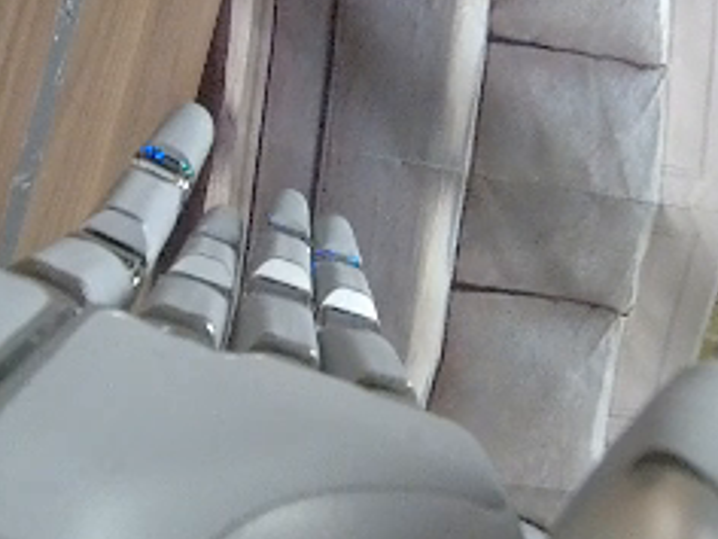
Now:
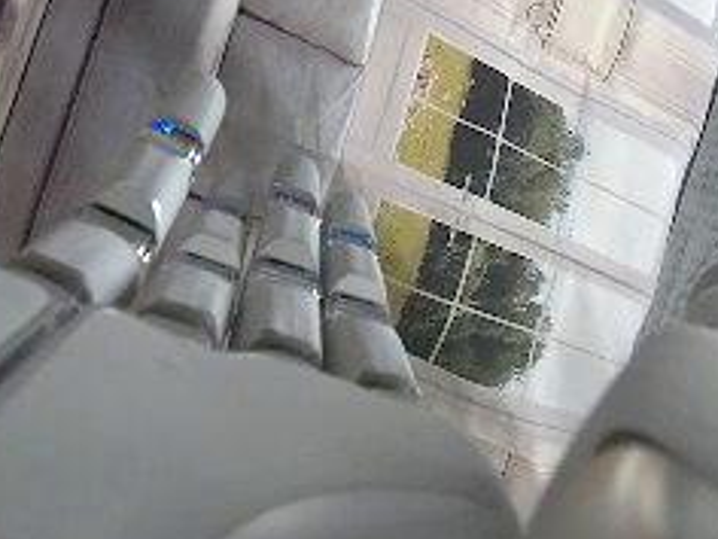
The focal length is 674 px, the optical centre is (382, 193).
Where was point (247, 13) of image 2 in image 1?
[500, 39]
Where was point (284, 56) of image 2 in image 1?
[558, 81]
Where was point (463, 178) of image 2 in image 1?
out of view
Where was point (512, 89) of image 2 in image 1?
out of view
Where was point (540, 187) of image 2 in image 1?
out of view
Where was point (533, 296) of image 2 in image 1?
out of view
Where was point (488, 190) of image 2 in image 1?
out of view
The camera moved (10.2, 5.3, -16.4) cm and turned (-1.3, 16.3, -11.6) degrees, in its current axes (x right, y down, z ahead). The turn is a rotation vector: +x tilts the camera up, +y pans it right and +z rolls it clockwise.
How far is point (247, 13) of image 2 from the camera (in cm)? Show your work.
In image 1: (500, 39)
Lens distortion: small, but non-square pixels can throw off triangulation
Estimated depth ~ 69.3 cm
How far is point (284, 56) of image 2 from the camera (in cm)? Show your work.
In image 1: (558, 81)
Lens distortion: small, but non-square pixels can throw off triangulation
Estimated depth ~ 70.5 cm
